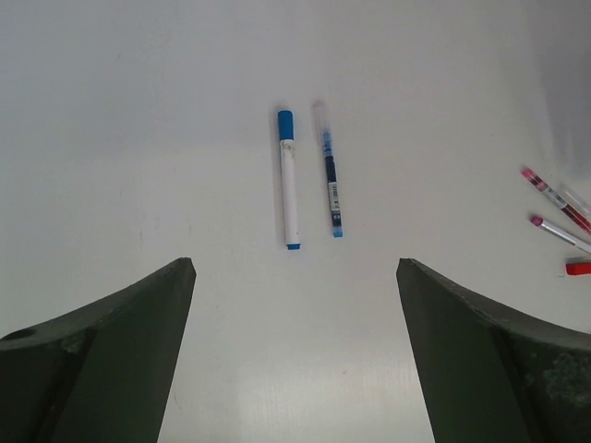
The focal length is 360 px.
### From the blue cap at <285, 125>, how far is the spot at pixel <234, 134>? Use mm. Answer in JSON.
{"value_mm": 55}

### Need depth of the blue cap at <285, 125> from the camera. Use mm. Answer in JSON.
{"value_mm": 372}

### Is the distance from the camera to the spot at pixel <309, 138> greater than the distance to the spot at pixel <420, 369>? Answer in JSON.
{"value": true}

